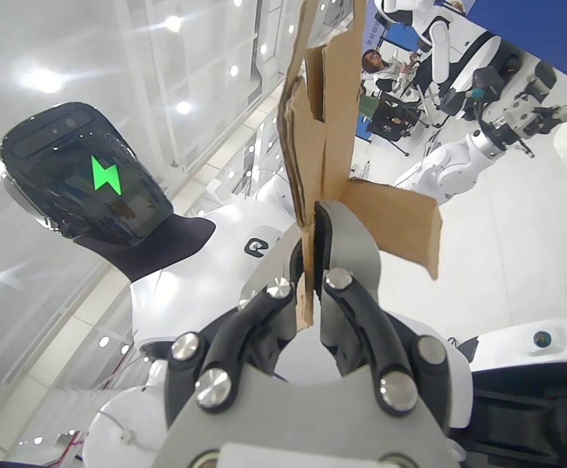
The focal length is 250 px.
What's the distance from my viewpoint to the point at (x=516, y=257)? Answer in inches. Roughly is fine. Approximately 47 inches
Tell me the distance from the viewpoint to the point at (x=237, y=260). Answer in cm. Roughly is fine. Approximately 36 centimeters
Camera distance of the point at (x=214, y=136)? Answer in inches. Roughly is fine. Approximately 236 inches
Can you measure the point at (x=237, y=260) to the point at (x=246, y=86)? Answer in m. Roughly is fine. Approximately 6.77 meters
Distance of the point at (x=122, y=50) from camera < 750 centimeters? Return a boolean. True
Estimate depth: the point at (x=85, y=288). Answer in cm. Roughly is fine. Approximately 515 centimeters
